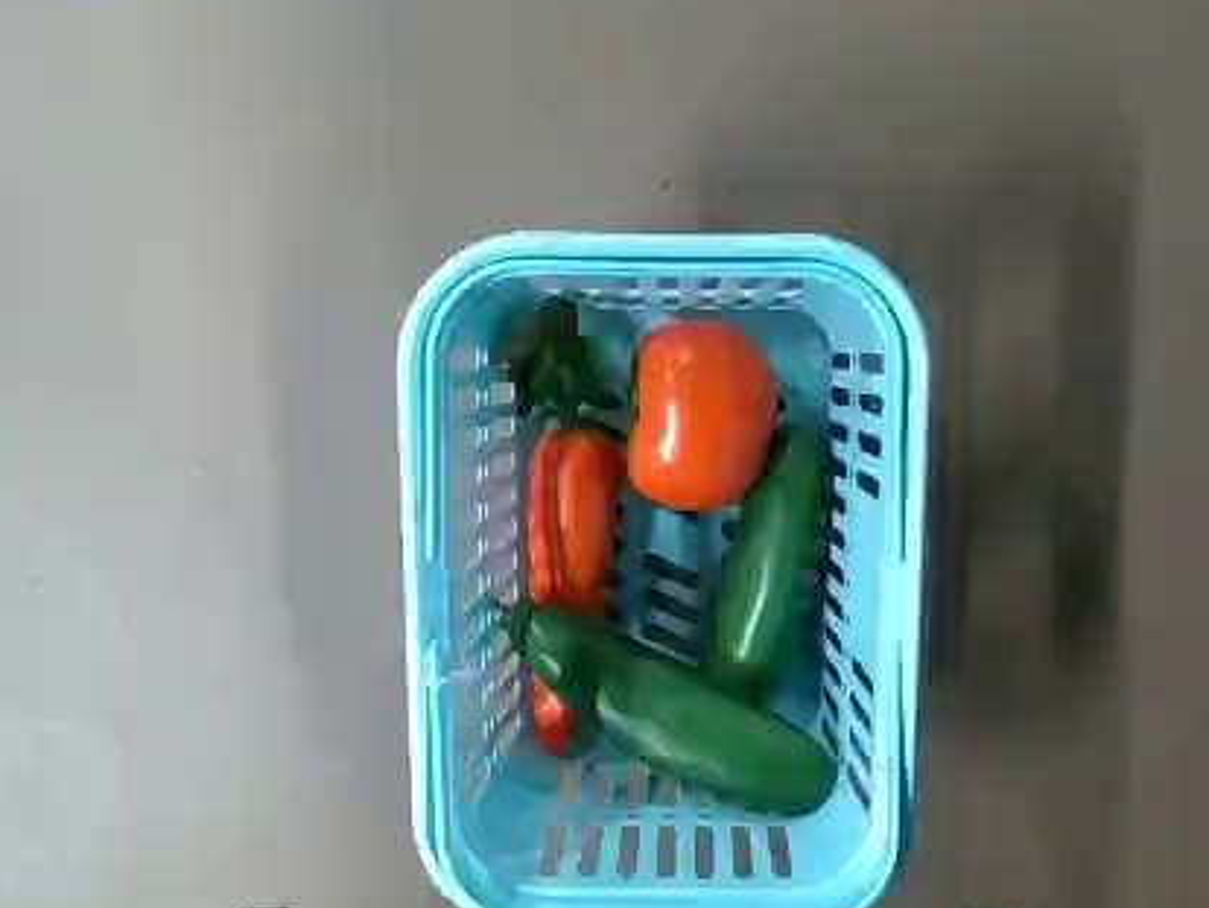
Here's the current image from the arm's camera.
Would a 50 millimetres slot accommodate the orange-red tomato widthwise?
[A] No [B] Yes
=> A
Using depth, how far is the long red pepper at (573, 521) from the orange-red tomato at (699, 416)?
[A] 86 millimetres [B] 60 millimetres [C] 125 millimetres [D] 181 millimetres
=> A
